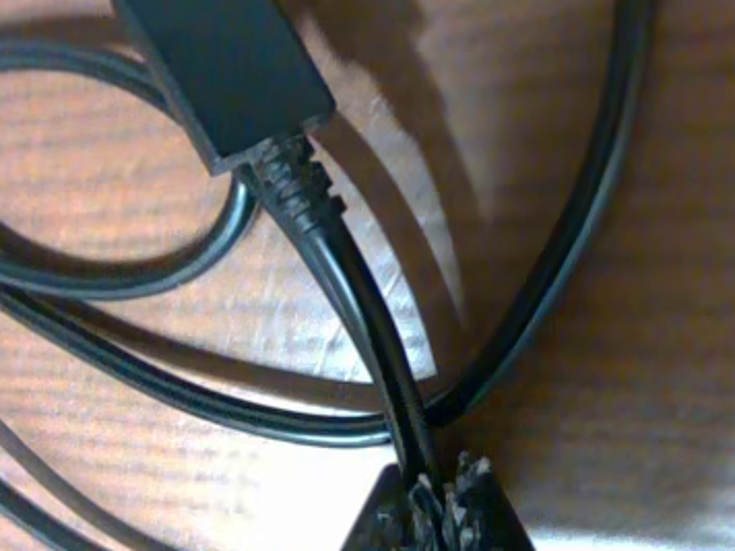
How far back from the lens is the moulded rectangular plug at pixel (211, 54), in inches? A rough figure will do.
3 inches

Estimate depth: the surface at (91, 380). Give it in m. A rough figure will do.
0.12 meters

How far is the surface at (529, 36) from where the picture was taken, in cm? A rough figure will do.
8 centimeters

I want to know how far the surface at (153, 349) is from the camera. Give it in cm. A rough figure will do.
11 centimeters

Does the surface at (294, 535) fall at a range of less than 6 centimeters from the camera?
nope

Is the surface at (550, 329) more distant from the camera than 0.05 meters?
yep

